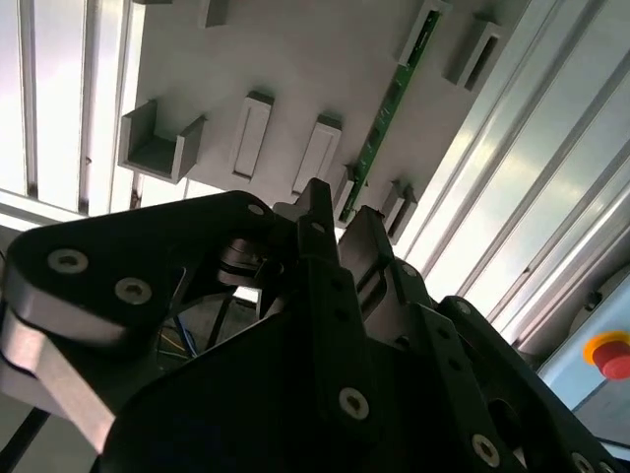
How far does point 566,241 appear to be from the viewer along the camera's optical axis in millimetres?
302

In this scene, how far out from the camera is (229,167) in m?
0.265

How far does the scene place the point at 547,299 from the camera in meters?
0.332

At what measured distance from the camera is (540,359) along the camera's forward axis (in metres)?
0.368

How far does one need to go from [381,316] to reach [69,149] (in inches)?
10.86

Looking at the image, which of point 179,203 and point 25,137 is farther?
point 25,137

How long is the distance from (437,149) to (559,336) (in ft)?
0.740

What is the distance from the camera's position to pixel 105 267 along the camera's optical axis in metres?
0.073

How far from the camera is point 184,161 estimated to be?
243 mm

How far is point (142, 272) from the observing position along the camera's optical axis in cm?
7.6

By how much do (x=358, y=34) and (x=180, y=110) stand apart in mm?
124

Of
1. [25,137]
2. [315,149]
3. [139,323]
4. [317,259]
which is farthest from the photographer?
[25,137]

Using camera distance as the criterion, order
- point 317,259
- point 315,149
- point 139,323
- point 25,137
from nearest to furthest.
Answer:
1. point 139,323
2. point 317,259
3. point 315,149
4. point 25,137

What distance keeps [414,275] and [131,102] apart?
0.767 ft

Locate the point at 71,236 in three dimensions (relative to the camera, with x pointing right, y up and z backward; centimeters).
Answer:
(-4.8, -0.1, -7.6)

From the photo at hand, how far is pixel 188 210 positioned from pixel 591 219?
307 mm

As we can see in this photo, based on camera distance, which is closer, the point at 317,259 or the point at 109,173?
the point at 317,259

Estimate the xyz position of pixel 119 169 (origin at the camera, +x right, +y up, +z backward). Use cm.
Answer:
(-14.6, 4.8, -29.1)

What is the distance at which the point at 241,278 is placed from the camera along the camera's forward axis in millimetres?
110

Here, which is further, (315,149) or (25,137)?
(25,137)

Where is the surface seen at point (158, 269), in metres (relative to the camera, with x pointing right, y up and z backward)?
(-0.031, -0.007, -0.079)

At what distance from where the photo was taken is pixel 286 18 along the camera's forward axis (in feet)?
0.741

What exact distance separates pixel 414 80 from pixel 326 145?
0.068 m
